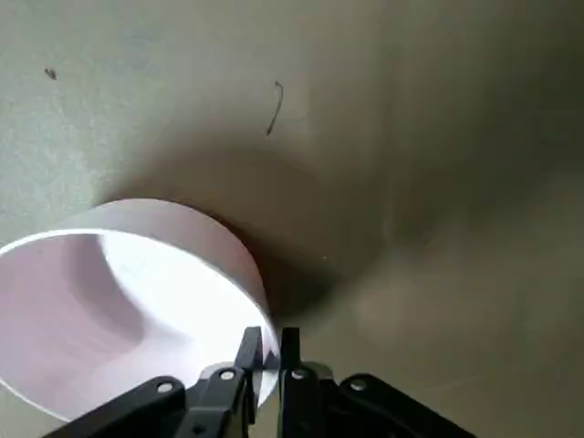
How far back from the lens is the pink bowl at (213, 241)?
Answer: 0.140 metres
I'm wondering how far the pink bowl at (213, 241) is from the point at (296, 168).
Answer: 0.046 metres
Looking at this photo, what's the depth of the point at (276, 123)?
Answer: 0.141 metres
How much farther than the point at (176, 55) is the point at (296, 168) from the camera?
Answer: 0.020 metres
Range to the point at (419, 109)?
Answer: 0.137 metres
